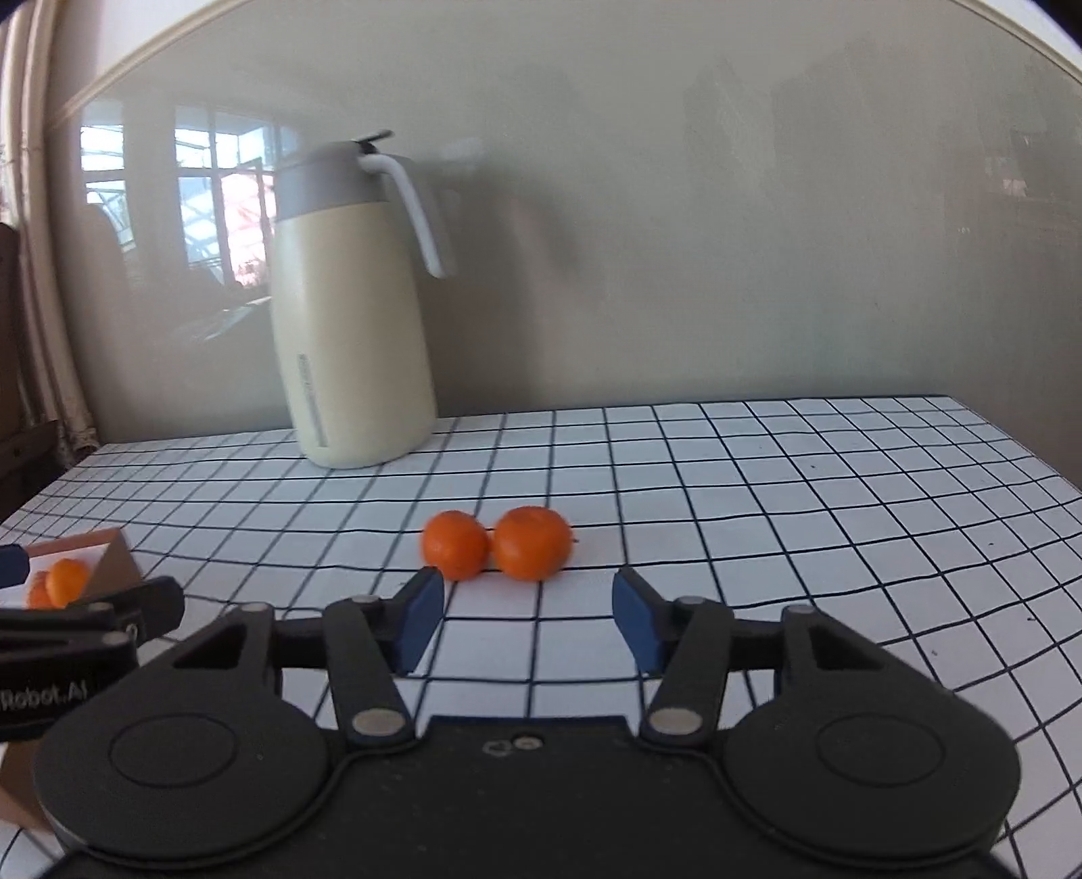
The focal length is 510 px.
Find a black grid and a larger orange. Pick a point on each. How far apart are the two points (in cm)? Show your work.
Black grid: pixel (899, 514), depth: about 27.5 cm
Larger orange: pixel (531, 538), depth: about 25.7 cm
Gap in the image plane: about 25.0 cm
Depth gap = 27.5 - 25.7 = 1.8 cm
Distance = sqrt(gap in the image plane^2 + depth gap^2) = sqrt(25.0^2 + 1.8^2) = 25.1 cm
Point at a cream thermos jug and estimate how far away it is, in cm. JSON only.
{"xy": [351, 349], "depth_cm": 37.6}
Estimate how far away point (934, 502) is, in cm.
27.9
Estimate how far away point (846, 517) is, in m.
0.28
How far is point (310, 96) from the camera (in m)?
0.40
